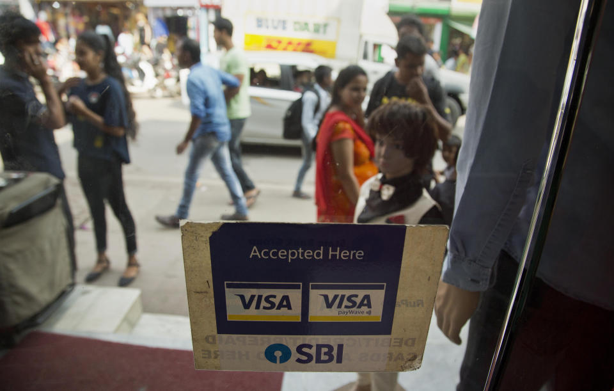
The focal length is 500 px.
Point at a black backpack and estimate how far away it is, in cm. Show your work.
Pixel: (296, 116)
Endpoints: (285, 138), (312, 87)
Apparent size = sqrt((312 - 285)**2 + (138 - 87)**2) = 58 px
Physical size ~ 47.9 cm
Depth = focal length * physical size / apparent size = 500 * 47.9 / 58 = 412.9 cm
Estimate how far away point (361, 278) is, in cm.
262.1
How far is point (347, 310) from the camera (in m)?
2.69
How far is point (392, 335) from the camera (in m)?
2.77
